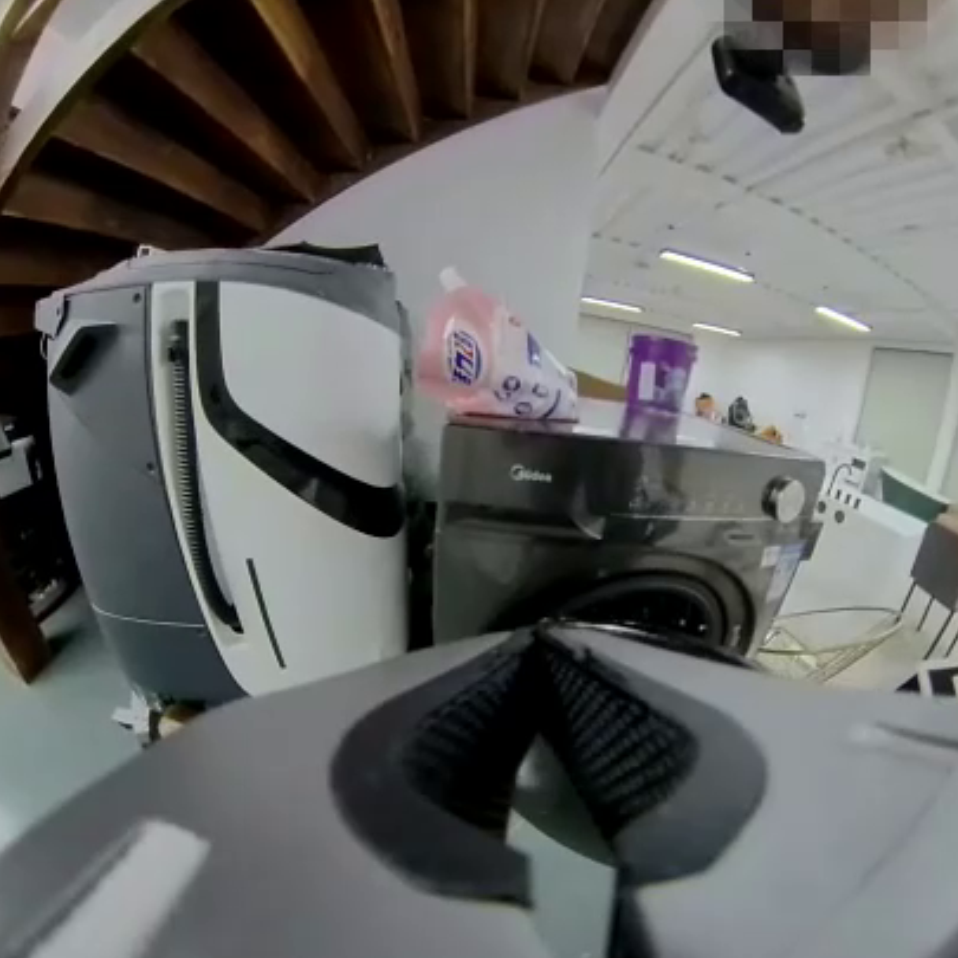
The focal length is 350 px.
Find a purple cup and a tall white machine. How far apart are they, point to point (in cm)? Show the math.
Purple cup: at (658, 370), depth ~ 76.2 cm
Tall white machine: at (270, 476), depth ~ 47.0 cm
Difference in the image plane ~ 72.1 cm
Depth difference = 76.2 - 47.0 = 29.2 cm
Total distance = sqrt(difference in the image plane**2 + depth difference**2) = sqrt(72.1**2 + 29.2**2) = 77.8 cm
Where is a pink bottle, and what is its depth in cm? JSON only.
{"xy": [483, 344], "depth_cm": 39.5}
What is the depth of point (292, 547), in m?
0.50
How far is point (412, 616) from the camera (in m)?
0.83
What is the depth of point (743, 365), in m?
6.29
